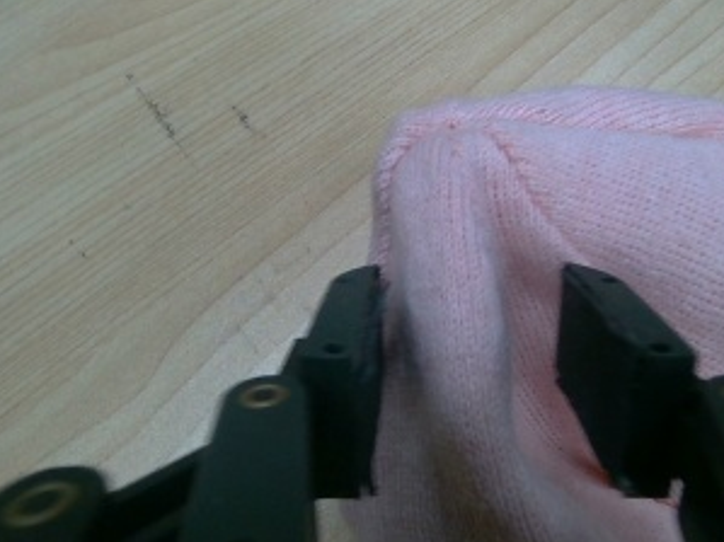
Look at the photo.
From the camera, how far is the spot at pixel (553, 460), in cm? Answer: Estimated at 10.7 centimeters.
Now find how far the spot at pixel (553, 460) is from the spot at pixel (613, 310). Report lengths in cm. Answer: Best guess: 4.5 centimeters.
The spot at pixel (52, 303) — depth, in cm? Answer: I'd estimate 16.6 centimeters.
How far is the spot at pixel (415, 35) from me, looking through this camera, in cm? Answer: Approximately 17.7 centimeters.
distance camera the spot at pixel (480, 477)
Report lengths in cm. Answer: The camera is 8.4 centimeters from the spot at pixel (480, 477).
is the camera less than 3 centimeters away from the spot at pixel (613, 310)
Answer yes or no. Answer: No.
